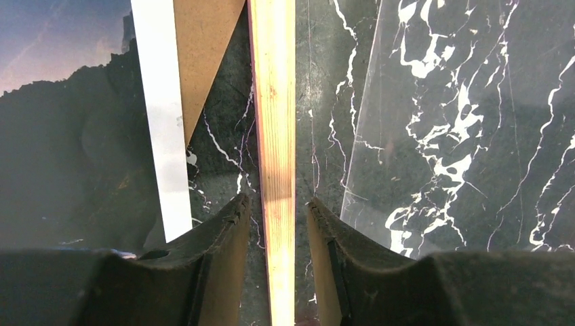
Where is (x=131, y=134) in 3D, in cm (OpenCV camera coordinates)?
(-7.5, -1.5, 14.4)

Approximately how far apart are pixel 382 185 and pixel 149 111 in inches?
5.77

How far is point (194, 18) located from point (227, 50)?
19mm

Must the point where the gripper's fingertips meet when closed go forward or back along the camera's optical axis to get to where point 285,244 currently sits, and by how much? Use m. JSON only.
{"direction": "forward", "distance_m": 0.027}

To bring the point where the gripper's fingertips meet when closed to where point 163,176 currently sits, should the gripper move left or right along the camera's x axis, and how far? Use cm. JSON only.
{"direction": "left", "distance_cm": 6.2}

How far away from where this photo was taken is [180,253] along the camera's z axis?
74 mm

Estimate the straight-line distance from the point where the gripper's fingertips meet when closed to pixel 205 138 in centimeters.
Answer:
5.0

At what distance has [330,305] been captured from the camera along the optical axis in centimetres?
7.8

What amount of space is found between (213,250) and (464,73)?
164 millimetres

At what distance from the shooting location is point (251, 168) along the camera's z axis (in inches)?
6.67

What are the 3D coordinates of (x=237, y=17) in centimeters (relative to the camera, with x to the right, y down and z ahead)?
(-2.0, -6.5, 12.7)

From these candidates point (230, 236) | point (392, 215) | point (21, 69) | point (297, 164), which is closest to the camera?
point (230, 236)

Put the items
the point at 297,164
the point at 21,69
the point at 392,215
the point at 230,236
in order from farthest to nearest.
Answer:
the point at 392,215 > the point at 297,164 > the point at 21,69 > the point at 230,236

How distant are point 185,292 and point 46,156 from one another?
0.136 metres

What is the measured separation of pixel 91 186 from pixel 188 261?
121mm

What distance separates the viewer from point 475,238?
0.796ft

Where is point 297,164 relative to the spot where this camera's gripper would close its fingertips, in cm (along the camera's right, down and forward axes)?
(1.1, -1.9, 2.4)

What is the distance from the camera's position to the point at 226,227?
9.8 centimetres

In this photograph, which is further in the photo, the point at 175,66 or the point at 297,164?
the point at 297,164

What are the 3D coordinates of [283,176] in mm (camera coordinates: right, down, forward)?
(0, 5, 152)

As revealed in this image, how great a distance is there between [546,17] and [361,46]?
0.103m

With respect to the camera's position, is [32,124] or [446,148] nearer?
[32,124]

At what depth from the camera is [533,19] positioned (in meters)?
0.153

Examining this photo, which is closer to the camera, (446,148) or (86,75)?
(86,75)

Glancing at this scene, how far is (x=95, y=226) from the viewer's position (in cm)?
16.7

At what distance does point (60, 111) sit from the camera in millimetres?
132

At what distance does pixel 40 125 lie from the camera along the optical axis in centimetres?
13.4
